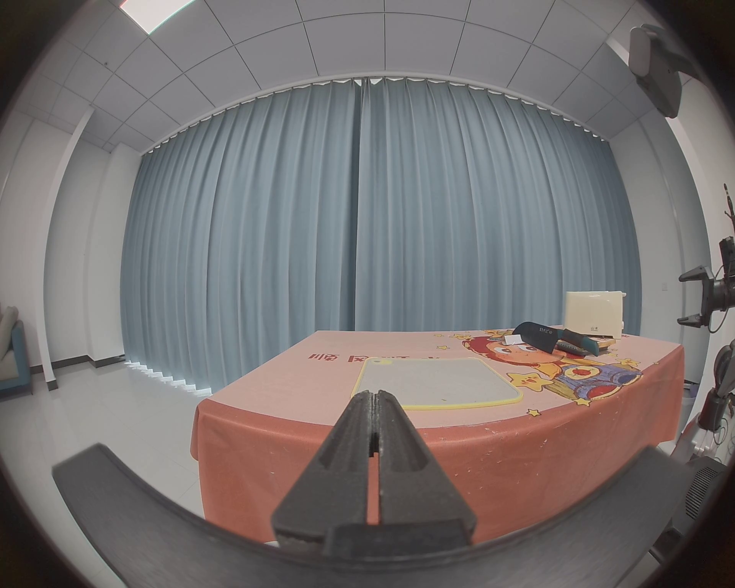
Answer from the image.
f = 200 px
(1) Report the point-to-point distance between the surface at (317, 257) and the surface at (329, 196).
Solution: Around 42 cm, point to point.
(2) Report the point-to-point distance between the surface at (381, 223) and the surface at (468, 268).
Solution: Around 63 cm, point to point.
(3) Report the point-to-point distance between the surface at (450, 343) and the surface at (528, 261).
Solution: Around 118 cm, point to point.
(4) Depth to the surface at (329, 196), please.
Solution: Roughly 124 cm.
